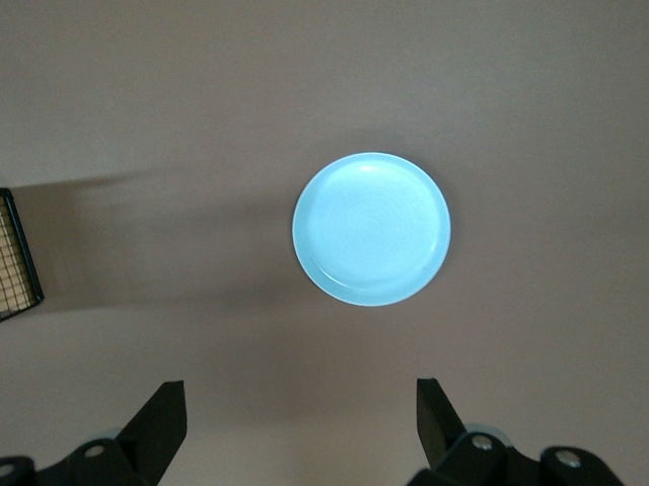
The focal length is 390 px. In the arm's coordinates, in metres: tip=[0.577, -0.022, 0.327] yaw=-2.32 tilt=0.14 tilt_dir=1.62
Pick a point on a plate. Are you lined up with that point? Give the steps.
Plate: pixel (372, 218)
Where the gripper would land: (340, 236)
Offset right in the picture ~ 0.040 m
Offset up in the picture ~ 0.022 m
Picture right, in the arm's axes = (cos(yaw), sin(yaw)) = (cos(-2.32), sin(-2.32)) = (-0.681, -0.732)
Picture up, in the arm's axes = (-sin(yaw), cos(yaw)) = (0.732, -0.681)
Move = offset right * picture right + offset up * picture up = 0.040 * (-0.681, -0.732) + 0.022 * (0.732, -0.681) = (-0.011, -0.044) m
New position = tip + move = (0.577, -0.022) + (-0.011, -0.044) = (0.566, -0.066) m
Distance to move = sqrt((-0.011)**2 + (-0.044)**2) = 0.045 m
Lined up (within 0.02 m)? 0.045 >= 0.02, so no
